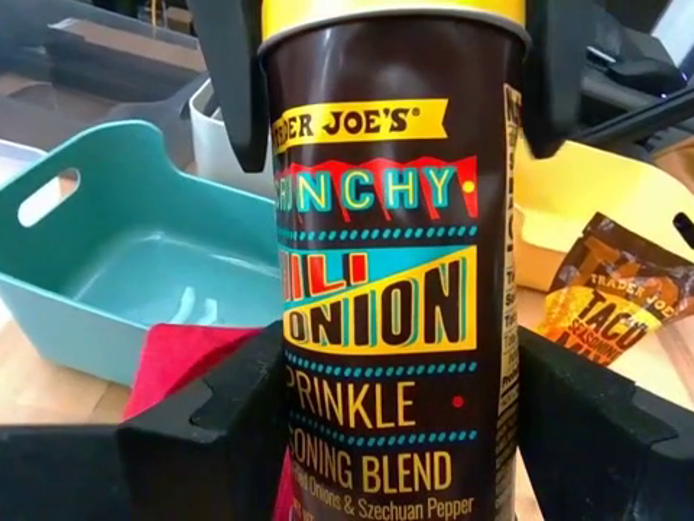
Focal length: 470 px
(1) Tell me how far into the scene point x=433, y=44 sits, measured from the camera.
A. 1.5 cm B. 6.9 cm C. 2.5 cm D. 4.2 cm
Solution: B
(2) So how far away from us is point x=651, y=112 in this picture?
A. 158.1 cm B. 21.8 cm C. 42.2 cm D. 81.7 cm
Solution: C
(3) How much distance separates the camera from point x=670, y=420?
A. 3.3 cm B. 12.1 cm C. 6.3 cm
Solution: C
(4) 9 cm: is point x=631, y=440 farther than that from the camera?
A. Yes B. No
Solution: B
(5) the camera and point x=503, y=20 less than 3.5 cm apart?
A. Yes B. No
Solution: B
